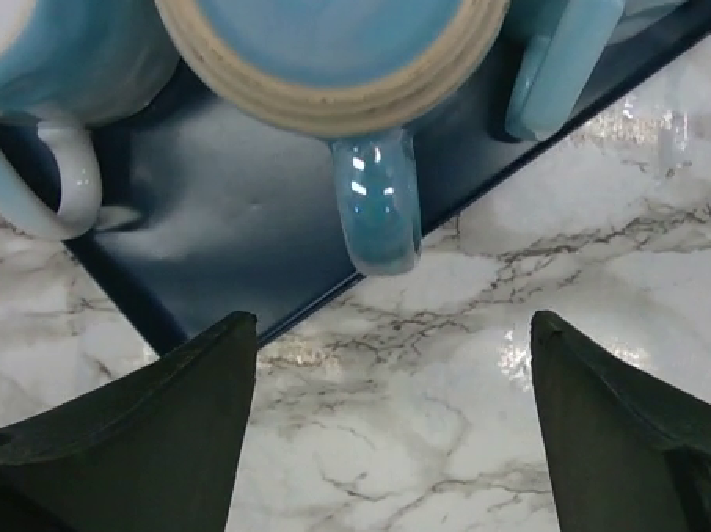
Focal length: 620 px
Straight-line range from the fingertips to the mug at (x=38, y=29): 12.1 centimeters.
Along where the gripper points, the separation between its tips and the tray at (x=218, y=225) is 9.1 centimeters.
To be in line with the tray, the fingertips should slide 7.6 centimeters left.
